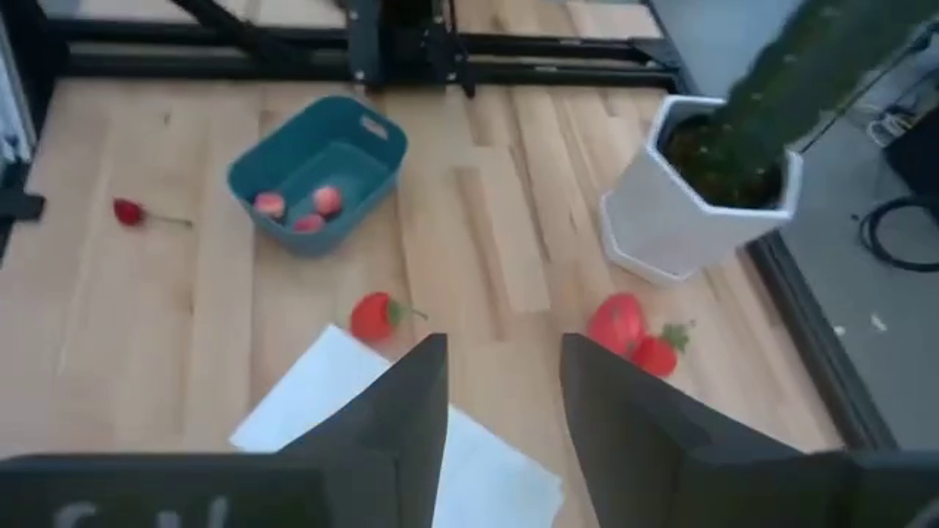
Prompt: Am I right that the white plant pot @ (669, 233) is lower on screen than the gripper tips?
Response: No.

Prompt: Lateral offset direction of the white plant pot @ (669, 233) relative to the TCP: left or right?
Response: Right.

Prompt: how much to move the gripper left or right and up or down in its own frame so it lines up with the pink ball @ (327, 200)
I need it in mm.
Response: The sideways and vertical offset from the gripper's axis to the pink ball @ (327, 200) is 142 mm to the left and 44 mm down.

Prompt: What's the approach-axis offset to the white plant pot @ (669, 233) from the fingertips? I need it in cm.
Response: I'd say 31.0 cm.

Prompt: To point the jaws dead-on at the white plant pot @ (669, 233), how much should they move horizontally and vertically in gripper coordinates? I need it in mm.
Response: The alignment correction needed for the white plant pot @ (669, 233) in the end effector's frame is 169 mm to the right and 66 mm down.

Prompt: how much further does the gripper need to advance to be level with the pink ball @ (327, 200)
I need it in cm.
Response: 34.9 cm forward.

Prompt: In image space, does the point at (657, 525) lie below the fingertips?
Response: Yes.

